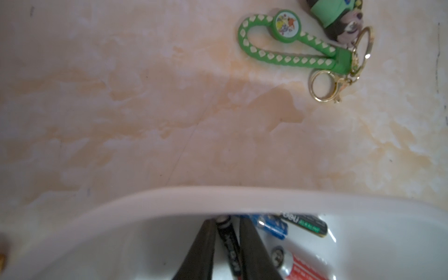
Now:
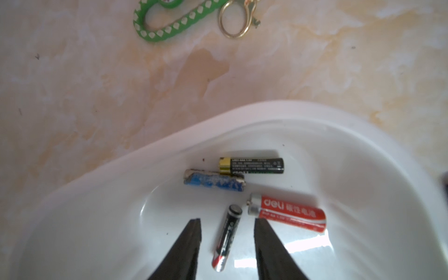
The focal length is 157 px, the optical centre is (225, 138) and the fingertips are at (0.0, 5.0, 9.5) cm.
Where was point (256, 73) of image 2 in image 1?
[322, 138]
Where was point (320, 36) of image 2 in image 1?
[374, 139]
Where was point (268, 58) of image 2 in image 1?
[334, 132]
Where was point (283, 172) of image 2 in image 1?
[322, 236]
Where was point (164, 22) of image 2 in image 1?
[264, 46]
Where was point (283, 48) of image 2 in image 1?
[347, 132]
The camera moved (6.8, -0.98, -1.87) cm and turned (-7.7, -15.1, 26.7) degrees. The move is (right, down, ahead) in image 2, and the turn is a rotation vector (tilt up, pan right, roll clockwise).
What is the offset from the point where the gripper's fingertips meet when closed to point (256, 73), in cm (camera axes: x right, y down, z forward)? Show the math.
Same point in image 1: (322, 138)
Lens distortion: small
Corrected for the turn = (322, 138) rotated by (7.7, 15.1, -26.7) degrees = (376, 48)
Parallax in x = 376 − 256 = 120 px
Pixels from centre = 376 − 225 = 151 px
Depth = (focal length × move right − pixels from centre × move ahead) ÷ parallax = (157 × 6.8 − 151 × (-1.87)) ÷ 120 = (1067.6 − (-282.37)) ÷ 120 = 1349.97 ÷ 120 = 11.2 cm
Right of the camera ≈ 2.2 cm
Down from the camera ≈ -4.3 cm
Offset = (right, down, depth) − fingertips = (2.2, -4.3, 11.2) − (0.0, 5.0, 9.5) = (2.2, -9.3, 1.7) cm
If I closed now, would that point be between the fingertips? no
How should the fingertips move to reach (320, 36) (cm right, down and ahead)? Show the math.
Same point in image 1: (374, 139)
Lens distortion: small
Corrected for the turn = (374, 139) rotated by (7.7, 15.1, -26.7) degrees = (461, 5)
Parallax in x = 461 − 320 = 141 px
Pixels from centre = 461 − 225 = 236 px
Depth = (focal length × move right − pixels from centre × move ahead) ÷ parallax = (157 × 6.8 − 236 × (-1.87)) ÷ 141 = (1067.6 − (-441.32)) ÷ 141 = 1508.92 ÷ 141 = 10.7 cm
Right of the camera ≈ 6.5 cm
Down from the camera ≈ -6.5 cm
Offset = (right, down, depth) − fingertips = (6.5, -6.5, 10.7) − (0.0, 5.0, 9.5) = (6.5, -11.5, 1.2) cm
If I closed now, would that point be between the fingertips? no
